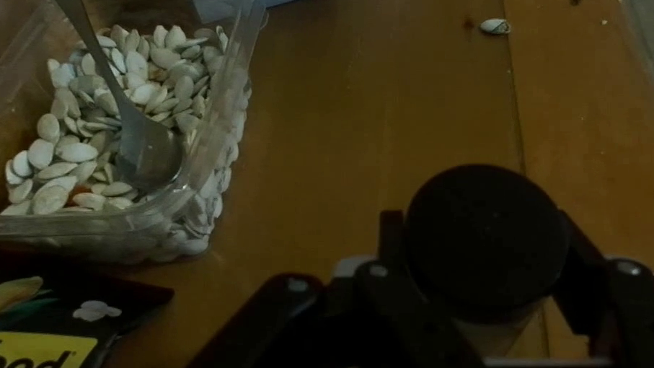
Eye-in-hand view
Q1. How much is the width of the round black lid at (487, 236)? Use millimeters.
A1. 43 mm

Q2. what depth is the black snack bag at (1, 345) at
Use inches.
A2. 8.5 in

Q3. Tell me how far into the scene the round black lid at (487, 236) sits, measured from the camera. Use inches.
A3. 5.3 in

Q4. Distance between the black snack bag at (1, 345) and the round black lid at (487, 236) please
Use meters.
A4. 0.205 m

